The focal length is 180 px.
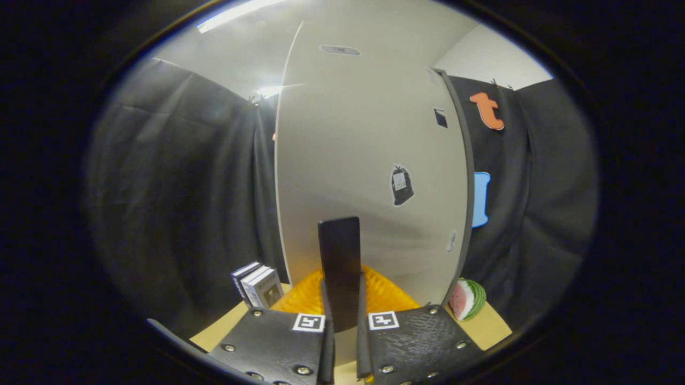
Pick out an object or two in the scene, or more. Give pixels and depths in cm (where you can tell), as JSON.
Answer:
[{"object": "watermelon-slice toy", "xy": [467, 299], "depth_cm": 43.6}, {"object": "flat black upright handle", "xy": [339, 256]}, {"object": "dark sticker", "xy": [401, 185]}, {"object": "shoe cabinet door", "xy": [353, 149]}, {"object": "wooden tabletop", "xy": [484, 329]}]

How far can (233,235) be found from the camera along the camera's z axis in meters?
0.759

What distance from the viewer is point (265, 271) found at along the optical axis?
0.558 metres

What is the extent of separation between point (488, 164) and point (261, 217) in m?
1.196

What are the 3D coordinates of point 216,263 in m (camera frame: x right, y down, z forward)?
(-0.636, 0.360, 0.622)

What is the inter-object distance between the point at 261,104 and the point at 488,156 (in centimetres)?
140.8

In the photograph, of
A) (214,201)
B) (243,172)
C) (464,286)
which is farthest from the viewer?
(243,172)

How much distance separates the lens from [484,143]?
1.898ft

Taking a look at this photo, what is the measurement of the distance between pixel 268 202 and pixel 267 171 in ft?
0.638

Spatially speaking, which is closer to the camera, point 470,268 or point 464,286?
point 464,286

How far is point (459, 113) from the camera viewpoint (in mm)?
259

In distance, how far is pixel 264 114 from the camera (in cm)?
94.5

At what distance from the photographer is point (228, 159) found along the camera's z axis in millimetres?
742

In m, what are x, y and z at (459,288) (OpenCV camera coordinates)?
(0.464, 0.422, 0.523)

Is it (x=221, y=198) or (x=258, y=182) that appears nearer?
(x=221, y=198)

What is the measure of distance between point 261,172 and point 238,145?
239 mm

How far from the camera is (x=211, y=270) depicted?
0.585m

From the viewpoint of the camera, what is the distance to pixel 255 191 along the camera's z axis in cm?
89.7
